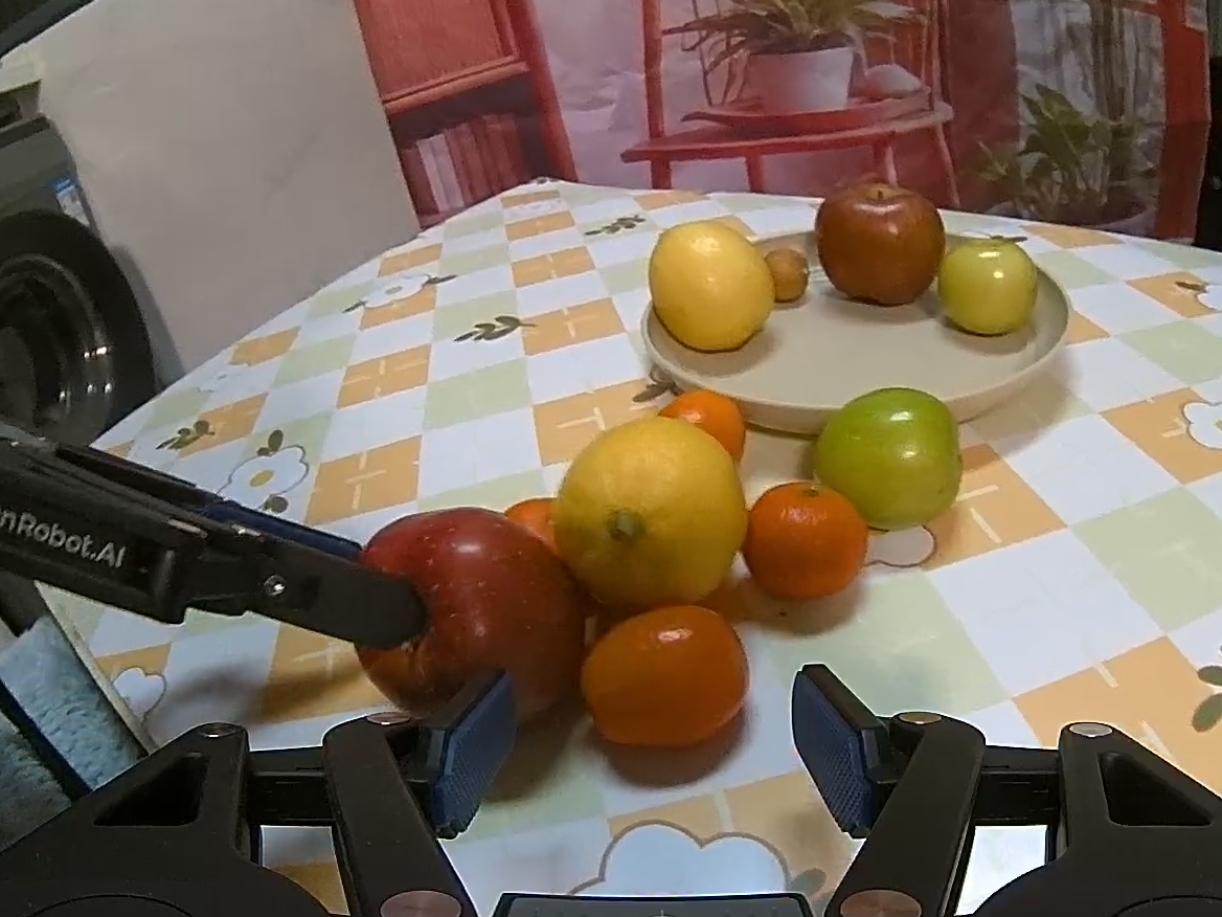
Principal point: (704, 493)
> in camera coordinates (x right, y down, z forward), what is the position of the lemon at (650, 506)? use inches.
(0.0, 0.1, 7.5)
